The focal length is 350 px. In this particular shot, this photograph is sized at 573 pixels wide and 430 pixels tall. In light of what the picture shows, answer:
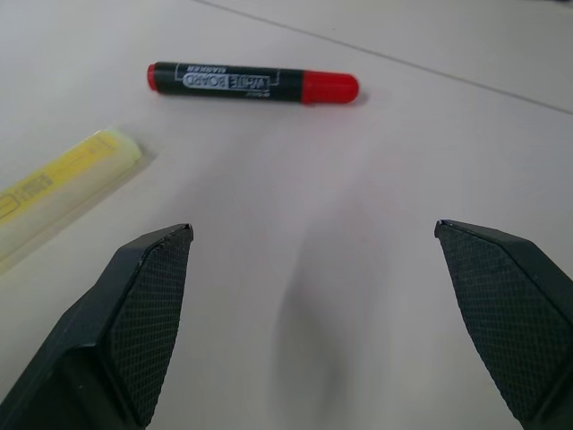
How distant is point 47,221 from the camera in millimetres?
160

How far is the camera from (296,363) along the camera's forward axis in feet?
0.405

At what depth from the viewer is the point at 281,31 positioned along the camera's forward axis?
255 mm

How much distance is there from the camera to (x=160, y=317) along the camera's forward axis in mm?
74

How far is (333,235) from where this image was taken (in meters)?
0.154

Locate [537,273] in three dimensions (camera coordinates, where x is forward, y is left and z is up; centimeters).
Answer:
(6.6, -4.8, -1.1)

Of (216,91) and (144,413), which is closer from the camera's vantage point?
(144,413)

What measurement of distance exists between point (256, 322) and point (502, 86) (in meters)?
0.206

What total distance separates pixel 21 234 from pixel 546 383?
0.188 metres

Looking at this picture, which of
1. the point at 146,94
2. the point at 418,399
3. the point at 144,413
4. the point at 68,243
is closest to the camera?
the point at 144,413

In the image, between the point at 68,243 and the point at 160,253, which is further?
the point at 68,243

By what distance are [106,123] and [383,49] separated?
0.184 m

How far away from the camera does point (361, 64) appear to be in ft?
0.754

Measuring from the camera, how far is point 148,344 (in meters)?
0.067

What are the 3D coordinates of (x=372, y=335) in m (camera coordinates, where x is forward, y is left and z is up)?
(0.128, -0.033, -0.044)

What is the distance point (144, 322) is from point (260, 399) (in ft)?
0.214

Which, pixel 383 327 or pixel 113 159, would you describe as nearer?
pixel 383 327

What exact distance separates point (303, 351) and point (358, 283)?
3.5 cm

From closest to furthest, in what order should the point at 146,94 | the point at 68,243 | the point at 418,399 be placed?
1. the point at 418,399
2. the point at 68,243
3. the point at 146,94

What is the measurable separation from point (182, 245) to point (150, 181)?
96 mm

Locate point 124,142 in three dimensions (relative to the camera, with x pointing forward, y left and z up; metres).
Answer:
(0.182, 0.082, 0.037)

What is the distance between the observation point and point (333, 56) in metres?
0.235

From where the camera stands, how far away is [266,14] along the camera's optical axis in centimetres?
27.1
